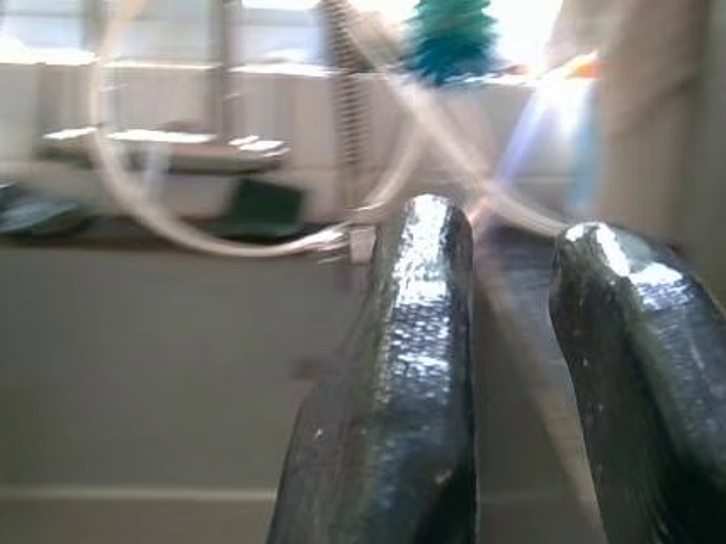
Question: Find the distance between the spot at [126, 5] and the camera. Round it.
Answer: It's about 20 inches away.

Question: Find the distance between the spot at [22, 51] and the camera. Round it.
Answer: It's about 23 inches away.

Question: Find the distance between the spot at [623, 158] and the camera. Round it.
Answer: It's about 17 inches away.

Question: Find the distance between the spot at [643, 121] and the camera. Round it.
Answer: It's about 16 inches away.

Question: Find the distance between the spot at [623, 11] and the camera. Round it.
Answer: It's about 16 inches away.

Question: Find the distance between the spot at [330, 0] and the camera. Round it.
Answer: It's about 17 inches away.

